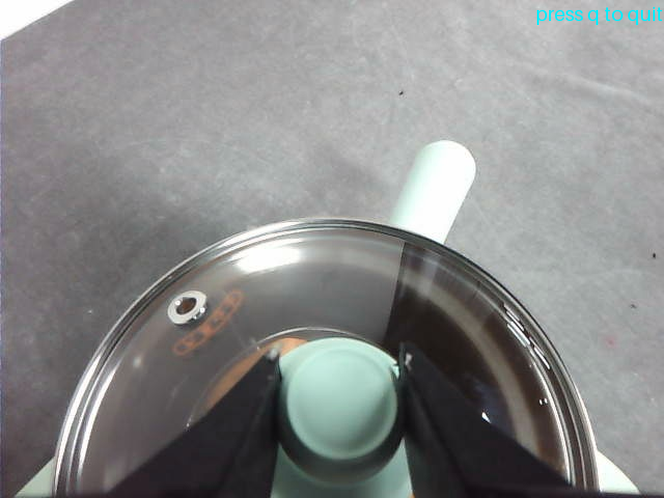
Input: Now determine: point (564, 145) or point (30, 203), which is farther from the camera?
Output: point (564, 145)
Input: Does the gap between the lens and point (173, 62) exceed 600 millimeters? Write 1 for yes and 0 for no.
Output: 0
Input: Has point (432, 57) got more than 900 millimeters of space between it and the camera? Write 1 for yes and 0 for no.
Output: 0
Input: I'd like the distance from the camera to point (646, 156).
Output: 410 millimeters
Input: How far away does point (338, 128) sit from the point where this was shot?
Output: 391 millimeters
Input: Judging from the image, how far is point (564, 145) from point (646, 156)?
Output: 75 millimeters
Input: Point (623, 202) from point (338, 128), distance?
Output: 240 millimeters
